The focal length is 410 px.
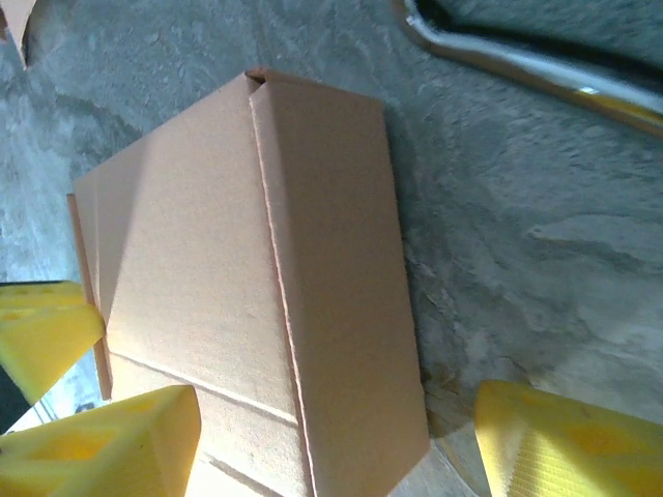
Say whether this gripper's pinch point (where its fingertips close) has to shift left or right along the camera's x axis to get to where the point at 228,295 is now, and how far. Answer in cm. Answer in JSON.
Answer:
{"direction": "left", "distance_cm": 2.7}

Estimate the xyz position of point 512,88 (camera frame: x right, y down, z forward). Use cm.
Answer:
(4.1, -3.7, 9.2)

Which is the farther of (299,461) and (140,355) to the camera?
(140,355)

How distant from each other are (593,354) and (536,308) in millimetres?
15

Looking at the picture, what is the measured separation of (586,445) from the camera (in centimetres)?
6.9

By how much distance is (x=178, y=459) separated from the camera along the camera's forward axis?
83 millimetres

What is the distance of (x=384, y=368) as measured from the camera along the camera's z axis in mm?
102

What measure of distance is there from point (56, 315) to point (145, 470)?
0.430ft

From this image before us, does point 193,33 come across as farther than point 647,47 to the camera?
Yes

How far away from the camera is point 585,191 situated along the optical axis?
0.085 metres

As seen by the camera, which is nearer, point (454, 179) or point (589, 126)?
point (589, 126)

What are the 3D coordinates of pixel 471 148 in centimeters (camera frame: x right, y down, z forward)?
(3.4, -2.5, 10.0)

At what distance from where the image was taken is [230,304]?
99 millimetres

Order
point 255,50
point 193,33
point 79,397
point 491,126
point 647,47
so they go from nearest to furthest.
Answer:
point 647,47 < point 491,126 < point 255,50 < point 193,33 < point 79,397

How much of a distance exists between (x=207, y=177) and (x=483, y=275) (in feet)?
0.239

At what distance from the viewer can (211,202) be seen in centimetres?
9.9

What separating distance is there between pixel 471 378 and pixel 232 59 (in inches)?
5.65

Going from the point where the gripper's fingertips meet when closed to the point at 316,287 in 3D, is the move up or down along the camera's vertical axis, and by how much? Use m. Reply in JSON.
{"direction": "up", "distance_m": 0.027}

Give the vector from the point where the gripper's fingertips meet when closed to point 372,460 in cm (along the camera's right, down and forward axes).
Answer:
(0.8, 1.5, 0.3)

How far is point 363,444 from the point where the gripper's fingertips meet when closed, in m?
0.012

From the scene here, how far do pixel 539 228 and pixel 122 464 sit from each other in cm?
9.3

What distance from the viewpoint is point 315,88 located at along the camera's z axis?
90 mm

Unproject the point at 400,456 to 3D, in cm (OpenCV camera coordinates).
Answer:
(1.7, 5.3, 10.3)

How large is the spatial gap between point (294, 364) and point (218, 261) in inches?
1.33

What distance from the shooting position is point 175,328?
125 millimetres

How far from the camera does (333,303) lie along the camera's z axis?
3.57 inches

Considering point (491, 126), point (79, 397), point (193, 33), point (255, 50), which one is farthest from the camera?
point (79, 397)
